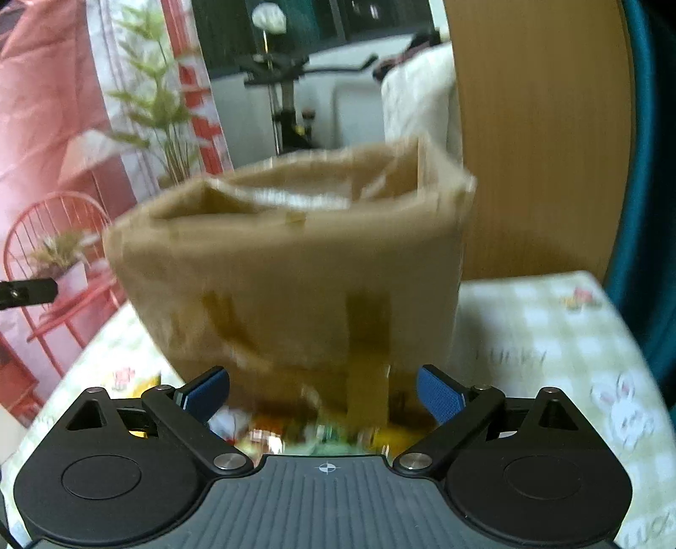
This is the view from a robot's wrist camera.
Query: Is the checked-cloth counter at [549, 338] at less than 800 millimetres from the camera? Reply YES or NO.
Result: YES
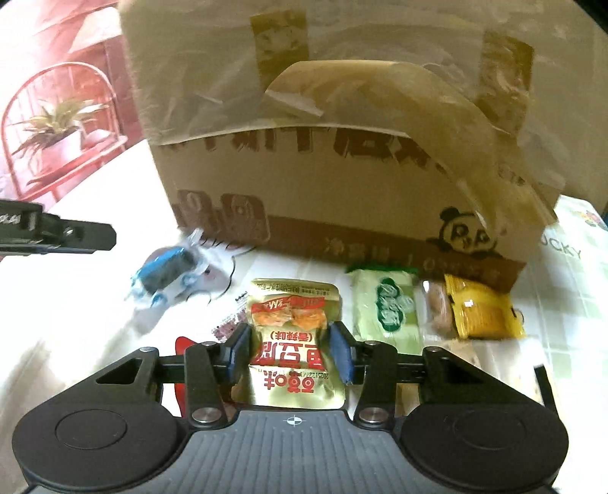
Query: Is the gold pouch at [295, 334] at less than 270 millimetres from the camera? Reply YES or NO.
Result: YES
